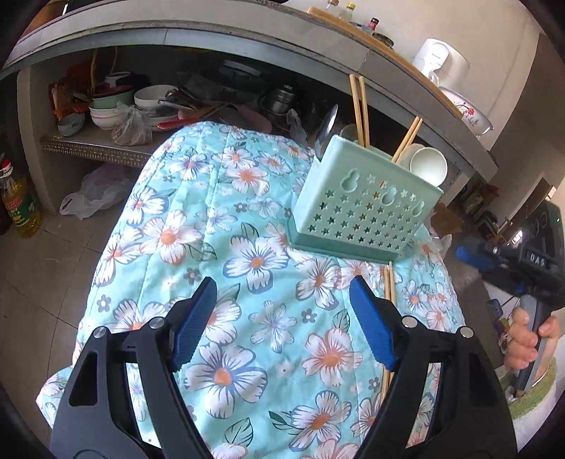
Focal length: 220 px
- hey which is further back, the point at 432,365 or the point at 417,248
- The point at 417,248.
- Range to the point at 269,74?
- Roughly 680 mm.
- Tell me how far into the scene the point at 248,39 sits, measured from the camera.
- Roughly 269 mm.
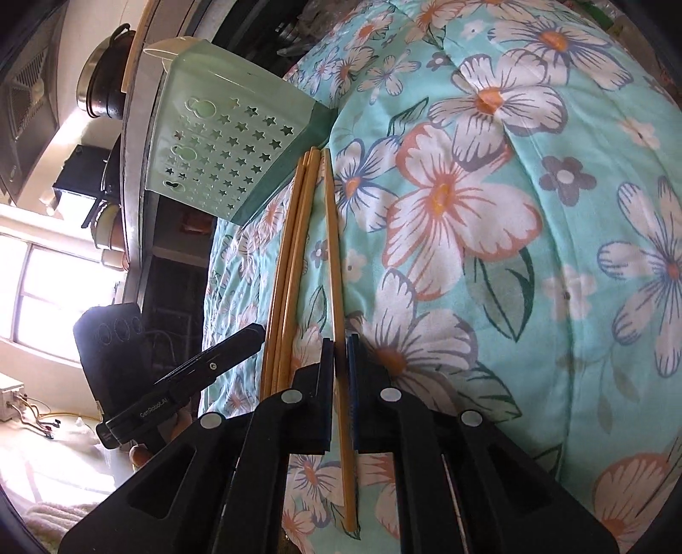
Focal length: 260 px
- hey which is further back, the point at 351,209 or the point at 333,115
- The point at 333,115.
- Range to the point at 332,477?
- Roughly 115 mm.
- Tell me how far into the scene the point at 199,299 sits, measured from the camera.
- Roughly 1526 mm.
